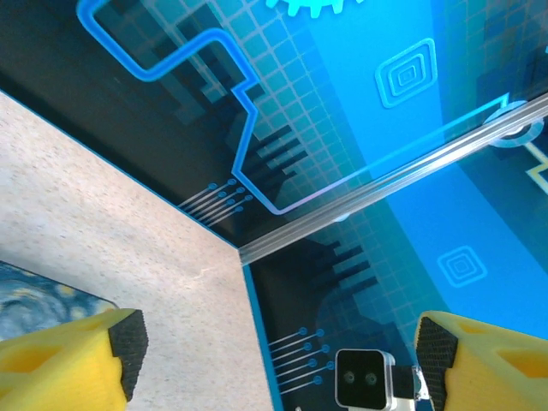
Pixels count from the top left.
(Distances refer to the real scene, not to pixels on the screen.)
**Question:** Kindly provide the distance between point column 168, row 98 and point column 380, row 46. No need to be exact.
**Answer:** 37 centimeters

**Question:** how much further back is point column 195, row 299 compared to point column 184, row 342
No need to be exact.
**Answer:** 9 centimeters

**Question:** Say the depth of point column 16, row 294. No need to be exact.
**Answer:** 26 centimeters

**Question:** Which one's nearer, point column 168, row 98 or point column 442, row 364?
**Answer:** point column 442, row 364

